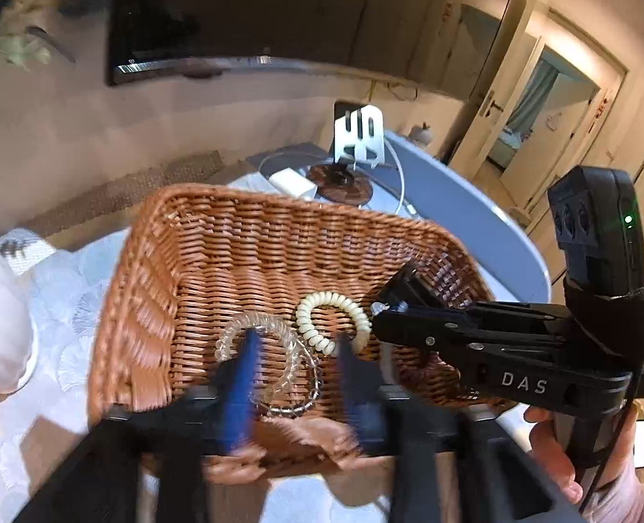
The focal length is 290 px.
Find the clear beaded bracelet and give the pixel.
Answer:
(269, 363)

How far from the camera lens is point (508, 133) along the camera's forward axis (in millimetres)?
3757

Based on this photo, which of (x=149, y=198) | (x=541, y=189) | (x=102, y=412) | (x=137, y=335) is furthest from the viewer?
(x=541, y=189)

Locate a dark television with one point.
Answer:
(236, 5)

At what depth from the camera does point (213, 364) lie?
170 mm

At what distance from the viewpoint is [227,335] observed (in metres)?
0.184

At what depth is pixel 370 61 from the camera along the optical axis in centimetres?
24.5

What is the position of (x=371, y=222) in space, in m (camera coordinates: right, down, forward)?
(0.045, -0.034, 0.257)

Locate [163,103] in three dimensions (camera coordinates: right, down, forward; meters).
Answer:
(-0.150, -0.154, 0.219)

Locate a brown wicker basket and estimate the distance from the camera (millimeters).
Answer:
(288,241), 241 millimeters

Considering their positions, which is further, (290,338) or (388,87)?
(388,87)

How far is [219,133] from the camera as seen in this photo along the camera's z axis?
1.002 ft

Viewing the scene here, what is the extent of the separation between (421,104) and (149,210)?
0.830m

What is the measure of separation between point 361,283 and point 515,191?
156.31 inches

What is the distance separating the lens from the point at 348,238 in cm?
25.7

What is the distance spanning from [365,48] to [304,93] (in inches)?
6.39

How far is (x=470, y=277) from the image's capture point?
0.836ft

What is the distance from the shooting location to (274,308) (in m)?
0.214

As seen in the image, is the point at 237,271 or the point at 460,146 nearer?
the point at 237,271

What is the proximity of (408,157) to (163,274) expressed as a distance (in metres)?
0.354
